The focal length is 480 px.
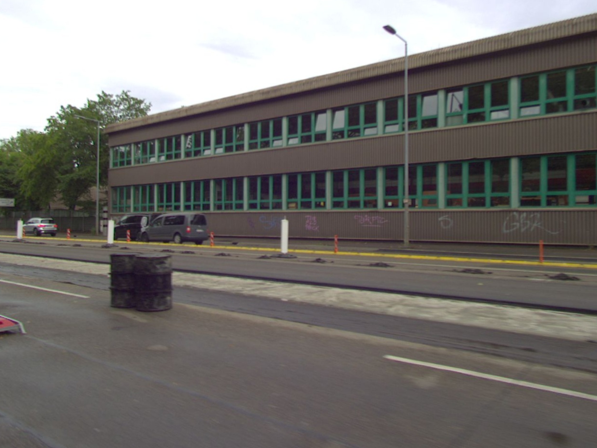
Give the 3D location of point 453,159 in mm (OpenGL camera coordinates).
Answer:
(8182, 3352, -26313)

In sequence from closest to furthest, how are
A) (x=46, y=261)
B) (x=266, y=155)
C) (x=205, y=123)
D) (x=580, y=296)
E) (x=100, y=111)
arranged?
(x=580, y=296) → (x=46, y=261) → (x=266, y=155) → (x=205, y=123) → (x=100, y=111)

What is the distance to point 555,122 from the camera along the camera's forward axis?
23563 millimetres

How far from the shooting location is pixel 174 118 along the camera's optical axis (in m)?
39.3

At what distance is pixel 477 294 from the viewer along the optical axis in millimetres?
9075

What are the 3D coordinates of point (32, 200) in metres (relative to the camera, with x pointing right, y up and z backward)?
(-28.35, 2.42, -48.71)

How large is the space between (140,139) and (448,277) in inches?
1473

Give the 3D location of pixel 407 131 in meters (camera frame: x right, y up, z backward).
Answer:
(6.15, 5.12, -27.95)

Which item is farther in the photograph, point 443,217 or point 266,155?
point 266,155

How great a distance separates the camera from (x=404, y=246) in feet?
80.4

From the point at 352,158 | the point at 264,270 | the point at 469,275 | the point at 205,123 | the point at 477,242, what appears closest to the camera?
the point at 469,275

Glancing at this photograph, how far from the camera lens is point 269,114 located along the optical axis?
111 ft

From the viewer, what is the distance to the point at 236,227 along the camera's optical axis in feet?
117

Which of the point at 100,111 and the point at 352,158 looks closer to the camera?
the point at 352,158

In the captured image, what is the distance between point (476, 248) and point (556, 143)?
19.6ft

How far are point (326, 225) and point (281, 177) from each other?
195 inches

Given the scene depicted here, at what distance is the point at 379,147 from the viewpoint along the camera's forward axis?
2882cm

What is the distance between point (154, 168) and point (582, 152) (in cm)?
3163

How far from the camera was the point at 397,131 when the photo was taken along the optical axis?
30.7 meters

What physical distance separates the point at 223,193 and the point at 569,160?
22667mm

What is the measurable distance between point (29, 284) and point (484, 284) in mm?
10239

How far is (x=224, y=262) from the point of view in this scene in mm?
14920

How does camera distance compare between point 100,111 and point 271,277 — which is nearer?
point 271,277
